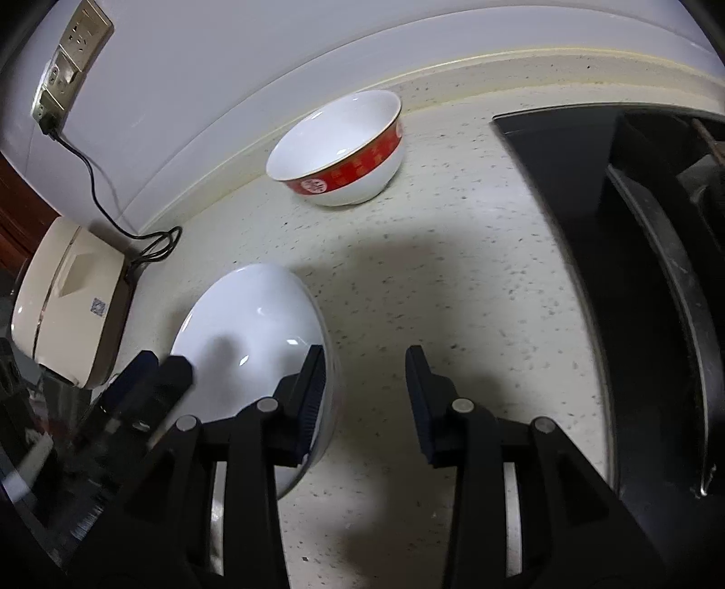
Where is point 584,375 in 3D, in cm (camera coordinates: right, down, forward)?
(10.7, 4.4, 9.9)

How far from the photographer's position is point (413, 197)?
0.20m

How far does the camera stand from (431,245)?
0.17 meters

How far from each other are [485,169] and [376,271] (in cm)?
11.3

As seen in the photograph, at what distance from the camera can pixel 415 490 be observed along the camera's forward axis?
10.8cm

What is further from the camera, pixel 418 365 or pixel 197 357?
pixel 197 357

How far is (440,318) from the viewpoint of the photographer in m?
0.15

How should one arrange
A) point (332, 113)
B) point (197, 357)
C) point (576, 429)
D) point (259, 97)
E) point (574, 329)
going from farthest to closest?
point (259, 97) → point (332, 113) → point (197, 357) → point (574, 329) → point (576, 429)

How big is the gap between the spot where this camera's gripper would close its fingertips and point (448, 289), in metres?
0.06

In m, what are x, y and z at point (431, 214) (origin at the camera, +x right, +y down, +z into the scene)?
(0.044, -0.048, 0.182)

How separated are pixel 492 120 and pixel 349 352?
23.0cm

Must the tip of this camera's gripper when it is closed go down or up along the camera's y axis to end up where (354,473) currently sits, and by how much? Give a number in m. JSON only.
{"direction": "down", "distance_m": 0.064}

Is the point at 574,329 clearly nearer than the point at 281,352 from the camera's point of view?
Yes

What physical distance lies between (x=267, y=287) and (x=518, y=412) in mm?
149

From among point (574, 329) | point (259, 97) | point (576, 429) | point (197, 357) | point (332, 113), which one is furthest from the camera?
point (259, 97)

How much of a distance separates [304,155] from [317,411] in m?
0.20

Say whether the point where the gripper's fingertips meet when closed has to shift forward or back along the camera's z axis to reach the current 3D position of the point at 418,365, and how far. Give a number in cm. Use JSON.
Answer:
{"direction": "back", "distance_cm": 3.2}

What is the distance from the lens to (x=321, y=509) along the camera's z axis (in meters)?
0.12

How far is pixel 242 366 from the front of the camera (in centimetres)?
16.4

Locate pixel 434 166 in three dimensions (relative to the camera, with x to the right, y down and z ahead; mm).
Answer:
(54, -94, 202)

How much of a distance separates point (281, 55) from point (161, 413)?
0.30m

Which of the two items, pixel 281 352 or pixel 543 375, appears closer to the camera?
pixel 543 375

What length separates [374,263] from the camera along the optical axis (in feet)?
0.60

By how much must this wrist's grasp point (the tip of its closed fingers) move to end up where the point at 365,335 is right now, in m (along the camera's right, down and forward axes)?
(-0.002, -0.007, 0.032)

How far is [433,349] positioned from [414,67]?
0.840 feet

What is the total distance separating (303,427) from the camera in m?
0.08

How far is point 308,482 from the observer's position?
130 mm
